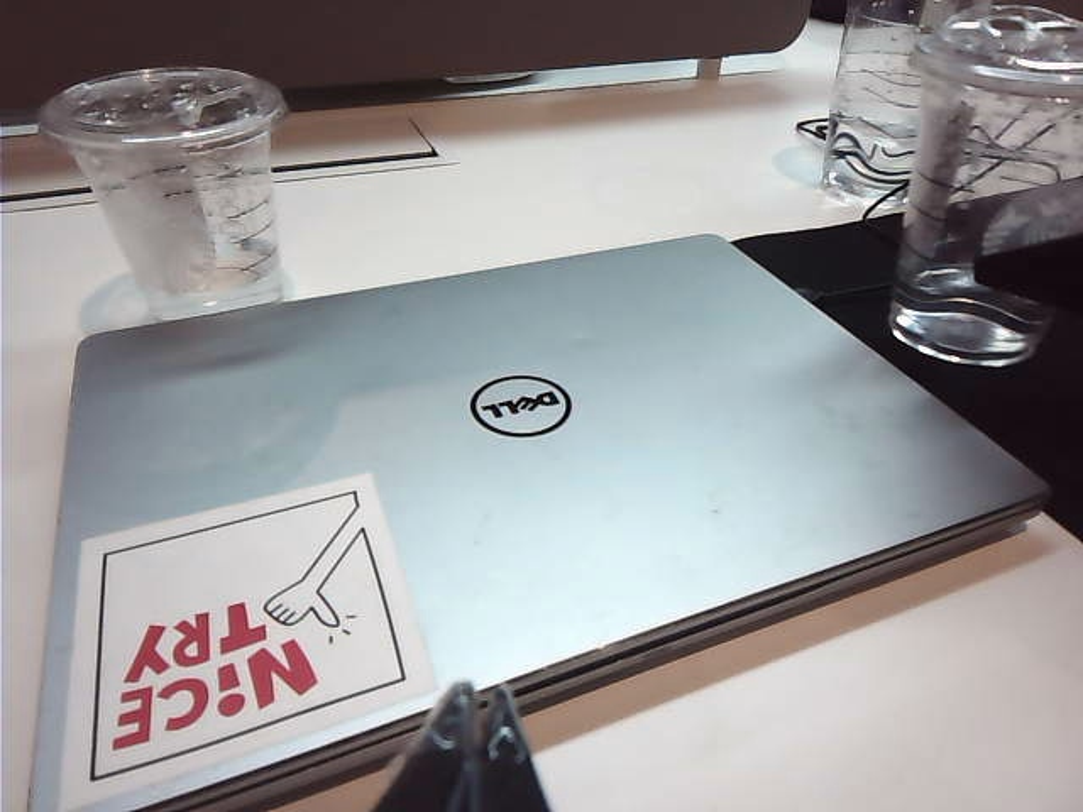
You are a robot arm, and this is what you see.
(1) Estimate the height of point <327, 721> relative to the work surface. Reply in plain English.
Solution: Relative to the work surface, the height of point <327, 721> is 1.8 cm.
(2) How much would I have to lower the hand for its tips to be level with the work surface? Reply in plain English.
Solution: To bring its tips level with the work surface, the hand must descend 11.8 cm.
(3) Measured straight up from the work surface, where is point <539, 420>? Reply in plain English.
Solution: Relative to the work surface, the height of point <539, 420> is 1.9 cm.
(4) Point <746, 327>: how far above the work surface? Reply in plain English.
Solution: Point <746, 327> is 1.9 cm above the work surface.
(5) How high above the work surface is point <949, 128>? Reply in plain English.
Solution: Relative to the work surface, the height of point <949, 128> is 11.1 cm.
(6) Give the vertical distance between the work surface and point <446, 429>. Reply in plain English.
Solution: Measured up from the work surface, point <446, 429> is at 1.9 cm.
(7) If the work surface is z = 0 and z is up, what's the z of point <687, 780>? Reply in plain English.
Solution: Point <687, 780> is 0.0 cm above the work surface.
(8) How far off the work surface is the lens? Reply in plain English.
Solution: The camera is 20.6 cm above the work surface.
